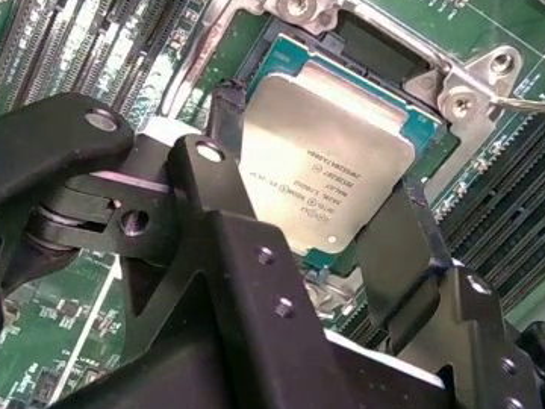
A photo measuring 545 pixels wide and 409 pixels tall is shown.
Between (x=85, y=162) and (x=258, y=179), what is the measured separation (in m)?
0.056

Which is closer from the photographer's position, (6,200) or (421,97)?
(6,200)

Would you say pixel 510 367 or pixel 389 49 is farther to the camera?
pixel 389 49

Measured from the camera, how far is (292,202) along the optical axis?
0.151m

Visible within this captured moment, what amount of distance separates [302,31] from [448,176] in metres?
0.056

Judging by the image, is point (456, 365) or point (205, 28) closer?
point (456, 365)

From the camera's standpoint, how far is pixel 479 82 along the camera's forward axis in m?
0.141

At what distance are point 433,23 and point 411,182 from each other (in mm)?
38

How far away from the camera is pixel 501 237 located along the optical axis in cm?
16.9

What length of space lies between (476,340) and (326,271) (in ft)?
0.240

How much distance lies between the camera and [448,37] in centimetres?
14.0

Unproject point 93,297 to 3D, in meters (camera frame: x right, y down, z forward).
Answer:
(-0.054, 0.028, 0.181)

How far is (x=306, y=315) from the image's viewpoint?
0.265 feet

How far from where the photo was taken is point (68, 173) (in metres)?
0.096

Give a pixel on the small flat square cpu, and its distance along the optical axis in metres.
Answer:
(323, 168), 0.146 metres

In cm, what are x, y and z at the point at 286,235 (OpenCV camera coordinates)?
(0.4, 0.8, 15.5)

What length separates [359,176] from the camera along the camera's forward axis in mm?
147

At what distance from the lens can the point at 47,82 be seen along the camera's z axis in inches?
5.54
